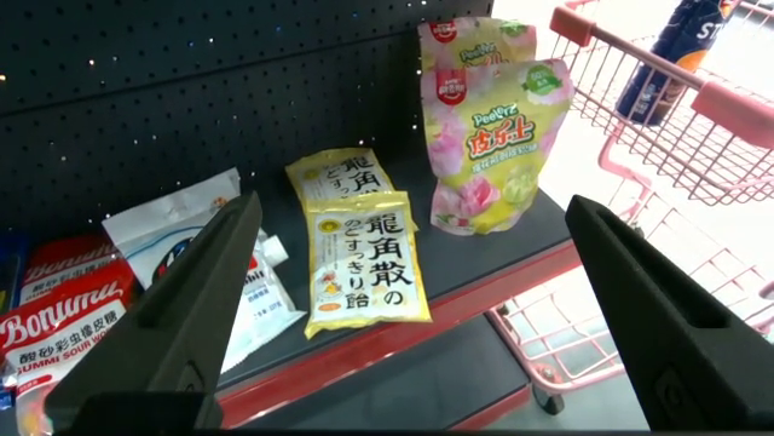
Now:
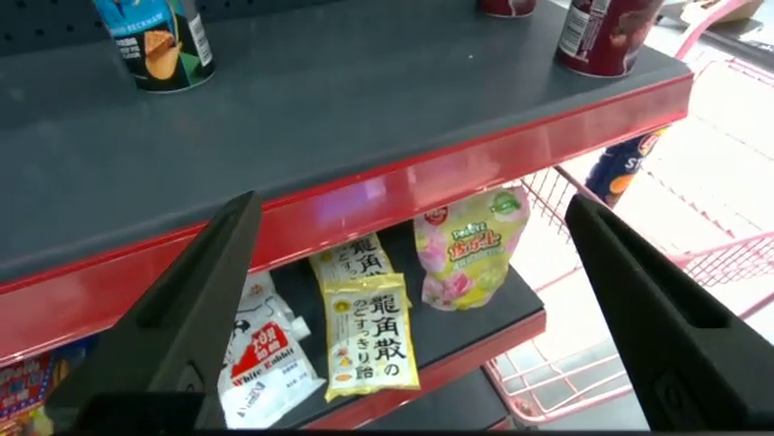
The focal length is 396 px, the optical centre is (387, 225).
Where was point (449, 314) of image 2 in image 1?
[465, 239]
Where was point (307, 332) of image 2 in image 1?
[284, 256]
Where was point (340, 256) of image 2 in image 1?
[328, 173]
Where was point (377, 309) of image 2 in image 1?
[375, 229]
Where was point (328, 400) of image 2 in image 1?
[308, 336]
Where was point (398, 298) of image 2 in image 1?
[401, 217]
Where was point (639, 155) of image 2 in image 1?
[717, 18]
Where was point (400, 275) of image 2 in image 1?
[403, 193]
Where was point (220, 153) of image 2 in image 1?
out of view
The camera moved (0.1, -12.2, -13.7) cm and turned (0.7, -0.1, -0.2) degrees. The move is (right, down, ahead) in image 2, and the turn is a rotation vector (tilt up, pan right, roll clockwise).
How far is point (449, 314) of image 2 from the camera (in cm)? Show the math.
In image 1: (465, 239)
Lens distortion: small
With the camera's turn undone = (465, 239) rotated by (-0.7, 0.1, 0.2) degrees = (466, 244)
Shift in y = 244 − 314 = -70 px
Pixels from centre = 244 − 225 = 19 px
Depth = (focal length × move down − pixels from centre × move ahead) ÷ shift = (396 × (-12.2) − 19 × (-13.7)) ÷ (-70) = (-4831.2 − (-260.3)) ÷ (-70) = -4570.9 ÷ (-70) = 65.3 cm
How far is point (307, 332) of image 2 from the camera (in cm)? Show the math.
In image 1: (284, 256)
Lens distortion: small
With the camera's turn undone = (284, 256) rotated by (-0.7, 0.1, 0.2) degrees = (285, 260)
Shift in y = 260 − 332 = -72 px
Pixels from centre = 260 − 225 = 35 px
Depth = (focal length × move down − pixels from centre × move ahead) ÷ shift = (396 × (-12.2) − 35 × (-13.7)) ÷ (-72) = (-4831.2 − (-479.5)) ÷ (-72) = -4351.7 ÷ (-72) = 60.4 cm
